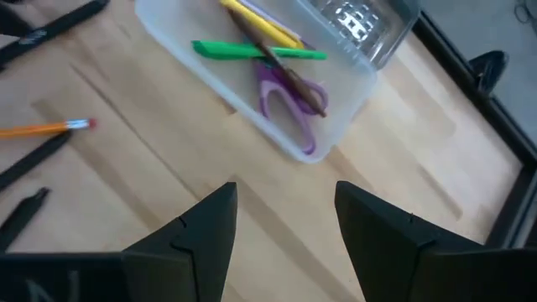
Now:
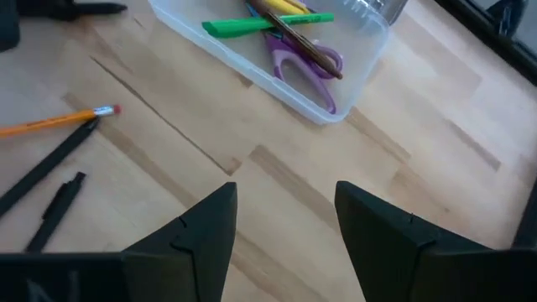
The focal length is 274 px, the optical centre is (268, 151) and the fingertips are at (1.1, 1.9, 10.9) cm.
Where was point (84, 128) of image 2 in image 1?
[53, 141]
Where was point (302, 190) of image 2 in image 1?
[272, 223]
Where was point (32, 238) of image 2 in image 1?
out of view
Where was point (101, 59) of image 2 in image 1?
[81, 67]
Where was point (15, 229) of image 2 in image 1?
out of view
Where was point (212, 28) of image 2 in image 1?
[202, 47]
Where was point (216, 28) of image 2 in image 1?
[206, 48]
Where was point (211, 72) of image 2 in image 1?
[195, 93]
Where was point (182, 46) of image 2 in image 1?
[167, 62]
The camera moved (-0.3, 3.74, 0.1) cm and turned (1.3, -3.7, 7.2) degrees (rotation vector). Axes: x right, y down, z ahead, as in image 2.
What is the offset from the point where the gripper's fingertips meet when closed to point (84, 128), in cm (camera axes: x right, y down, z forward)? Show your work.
Match in image 1: (53, 141)
Lens distortion: small
Corrected for the turn = (53, 141) rotated by (-1.3, 3.7, -7.2) degrees = (81, 172)
Parallax in y = 172 - 128 = 44 px
Pixels from centre = 172 - 151 = 21 px
Depth = (focal length × move down - pixels from centre × move ahead) / parallax = (274 × 3.74 - 21 × 0.1) / 44 = (1024.76 - 2.1) / 44 = 1022.66 / 44 = 23.2 cm
Right of the camera ≈ -15.8 cm
Down from the camera ≈ -2.0 cm
Offset = (right, down, depth) - fingertips = (-15.8, -2.0, 23.2) - (1.1, 1.9, 10.9) = (-16.9, -3.9, 12.3) cm
Between the fingers? no
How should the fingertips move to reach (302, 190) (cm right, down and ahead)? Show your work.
Match in image 1: (272, 223)
Lens distortion: small
Corrected for the turn = (272, 223) rotated by (-1.3, 3.7, -7.2) degrees = (299, 228)
Parallax in y = 228 - 190 = 38 px
Pixels from centre = 228 - 151 = 77 px
Depth = (focal length × move down - pixels from centre × move ahead) / parallax = (274 × 3.74 - 77 × 0.1) / 38 = (1024.76 - 7.7) / 38 = 1017.06 / 38 = 26.8 cm
Right of the camera = (x - centre x) × depth / focal length = (302 - 268) × 26.8 / 274 = 3.3 cm
Down from the camera = (y - centre y) × depth / focal length = (190 - 151) × 26.8 / 274 = 3.8 cm
Offset = (right, down, depth) - fingertips = (3.3, 3.8, 26.8) - (1.1, 1.9, 10.9) = (2.2, 1.9, 15.9) cm
Between the fingers? no
